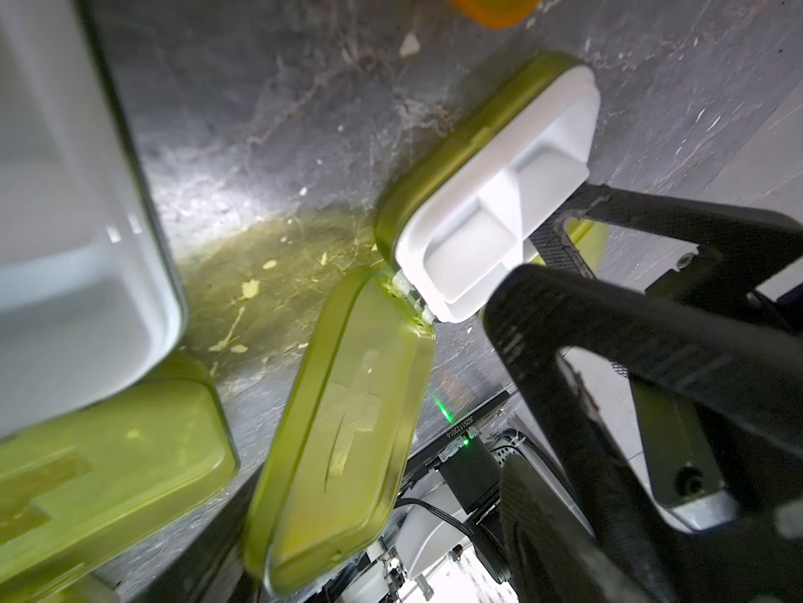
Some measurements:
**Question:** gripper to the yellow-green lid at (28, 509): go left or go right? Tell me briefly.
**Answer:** Left!

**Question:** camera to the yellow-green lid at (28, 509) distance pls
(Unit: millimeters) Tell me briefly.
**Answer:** Somewhere near 80mm.

